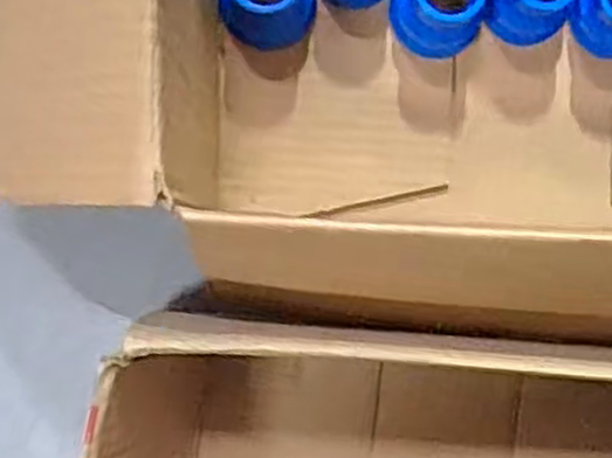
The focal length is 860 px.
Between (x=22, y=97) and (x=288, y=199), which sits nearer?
(x=22, y=97)

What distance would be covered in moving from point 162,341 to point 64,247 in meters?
0.121

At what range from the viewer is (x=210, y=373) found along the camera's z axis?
38.6cm

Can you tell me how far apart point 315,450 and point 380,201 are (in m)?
0.120

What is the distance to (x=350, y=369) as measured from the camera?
0.394m

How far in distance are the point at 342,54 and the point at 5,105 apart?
14.9cm

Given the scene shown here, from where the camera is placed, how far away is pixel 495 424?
39.8 centimetres

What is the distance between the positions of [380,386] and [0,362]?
170 mm

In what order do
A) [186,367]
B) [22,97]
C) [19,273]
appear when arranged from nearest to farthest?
[22,97] → [186,367] → [19,273]

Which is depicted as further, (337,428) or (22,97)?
(337,428)

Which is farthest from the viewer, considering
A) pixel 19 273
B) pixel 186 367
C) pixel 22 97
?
pixel 19 273

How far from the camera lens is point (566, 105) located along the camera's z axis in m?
0.401

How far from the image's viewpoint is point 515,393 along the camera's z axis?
39.6 cm

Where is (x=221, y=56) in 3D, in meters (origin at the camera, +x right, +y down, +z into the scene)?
(-0.036, -0.077, 0.402)

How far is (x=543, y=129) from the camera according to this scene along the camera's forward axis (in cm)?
40.1

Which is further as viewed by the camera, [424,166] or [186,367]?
[424,166]

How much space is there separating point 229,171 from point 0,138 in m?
0.101

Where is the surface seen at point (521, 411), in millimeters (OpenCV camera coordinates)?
(103, 87, 397)

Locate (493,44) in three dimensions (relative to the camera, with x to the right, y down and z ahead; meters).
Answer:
(0.088, -0.086, 0.403)

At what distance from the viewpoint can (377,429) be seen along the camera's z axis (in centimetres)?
39.8

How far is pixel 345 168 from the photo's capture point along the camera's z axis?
1.316ft

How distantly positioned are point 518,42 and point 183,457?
0.795ft

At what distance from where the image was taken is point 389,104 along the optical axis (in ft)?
1.324
